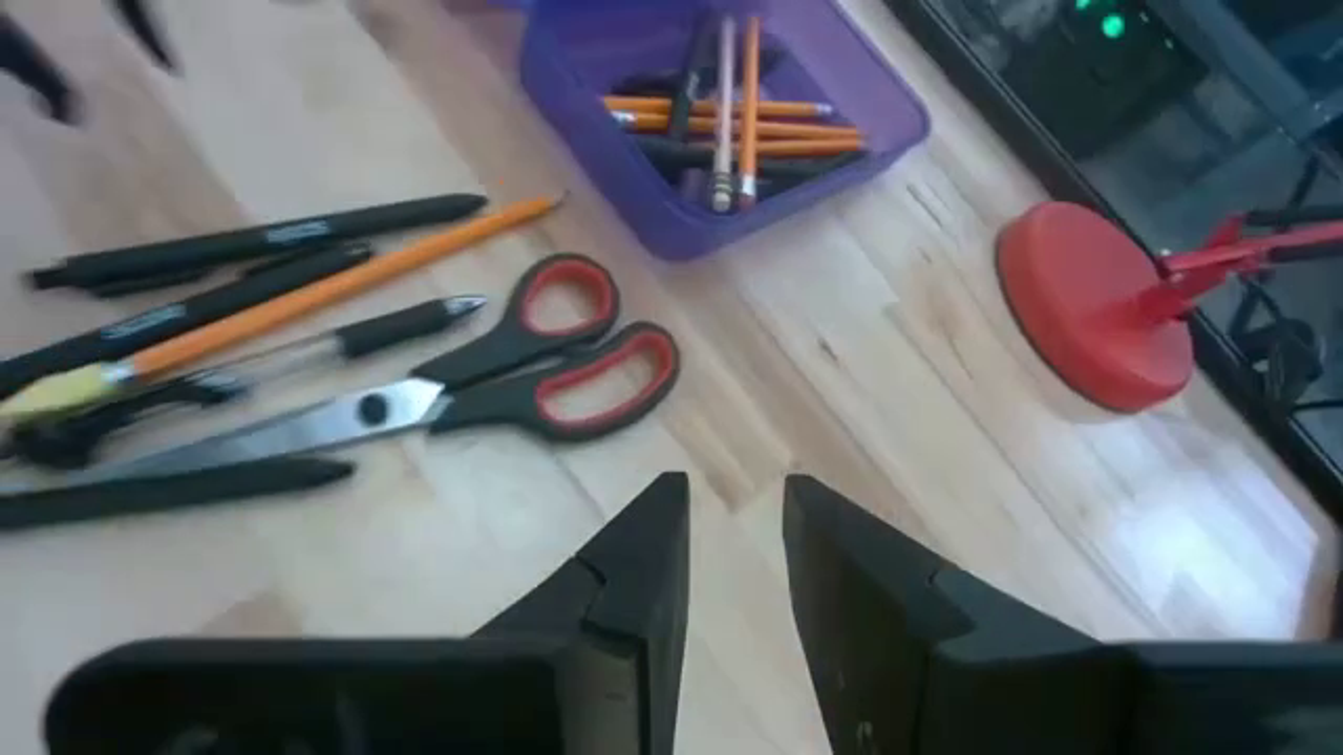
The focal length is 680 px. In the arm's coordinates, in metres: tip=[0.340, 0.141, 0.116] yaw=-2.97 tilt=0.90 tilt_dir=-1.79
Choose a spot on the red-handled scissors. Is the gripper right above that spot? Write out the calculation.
Red-handled scissors: at (473, 386)
Spot straight below the gripper: (528, 605)
Error right in the picture ≈ -0.027 m
Error up in the picture ≈ 0.073 m
Picture right, in the arm's axes = (cos(yaw), sin(yaw)) = (cos(-2.97), sin(-2.97)) = (-0.985, -0.171)
Picture up, in the arm's axes = (-sin(yaw), cos(yaw)) = (0.171, -0.985)
Move = error right · picture right + error up · picture up = -0.027 · (-0.985, -0.171) + 0.073 · (0.171, -0.985) = (0.039, -0.067) m
Goal = tip + move = (0.340, 0.141) + (0.039, -0.067) = (0.379, 0.074) m
Distance to move = √(0.039² + (-0.067)²) = 0.078 m
Lined up (within 0.02 m)? 0.078 ≥ 0.02, so no
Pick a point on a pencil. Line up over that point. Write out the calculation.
Pencil: at (748, 112)
Spot straight below the gripper: (528, 605)
Error right in the picture ≈ 0.080 m
Error up in the picture ≈ 0.236 m
Picture right, in the arm's axes = (cos(yaw), sin(yaw)) = (cos(-2.97), sin(-2.97)) = (-0.985, -0.171)
Picture up, in the arm's axes = (-sin(yaw), cos(yaw)) = (0.171, -0.985)
Move = error right · picture right + error up · picture up = 0.080 · (-0.985, -0.171) + 0.236 · (0.171, -0.985) = (-0.038, -0.246) m
Goal = tip + move = (0.340, 0.141) + (-0.038, -0.246) = (0.302, -0.105) m
Distance to move = √((-0.038)² + (-0.246)²) = 0.249 m
Already lined up (within 0.02 m)? 0.249 ≥ 0.02, so no
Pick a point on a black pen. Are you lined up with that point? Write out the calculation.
Black pen: at (171, 261)
Spot straight below the gripper: (528, 605)
Error right in the picture ≈ -0.125 m
Error up in the picture ≈ 0.096 m
Picture right, in the arm's axes = (cos(yaw), sin(yaw)) = (cos(-2.97), sin(-2.97)) = (-0.985, -0.171)
Picture up, in the arm's axes = (-sin(yaw), cos(yaw)) = (0.171, -0.985)
Move = error right · picture right + error up · picture up = -0.125 · (-0.985, -0.171) + 0.096 · (0.171, -0.985) = (0.140, -0.073) m
Goal = tip + move = (0.340, 0.141) + (0.140, -0.073) = (0.480, 0.068) m
Distance to move = √(0.140² + (-0.073)²) = 0.158 m
Lined up (within 0.02 m)? 0.158 ≥ 0.02, so no
